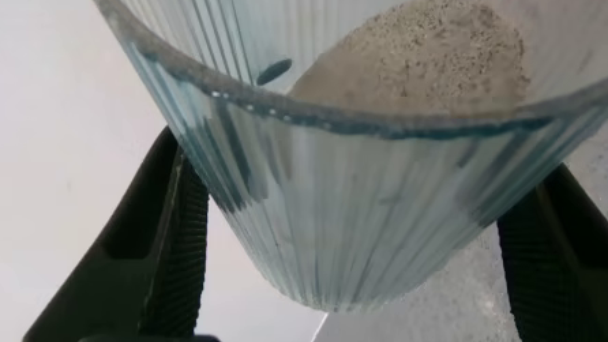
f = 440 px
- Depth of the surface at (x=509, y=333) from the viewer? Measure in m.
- about 0.323m
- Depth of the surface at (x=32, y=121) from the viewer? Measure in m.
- about 0.363m
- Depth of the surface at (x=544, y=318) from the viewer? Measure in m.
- about 0.087m
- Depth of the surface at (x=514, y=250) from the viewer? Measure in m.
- about 0.100m
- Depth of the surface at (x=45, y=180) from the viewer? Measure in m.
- about 0.407m
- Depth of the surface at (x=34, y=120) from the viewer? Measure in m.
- about 0.363m
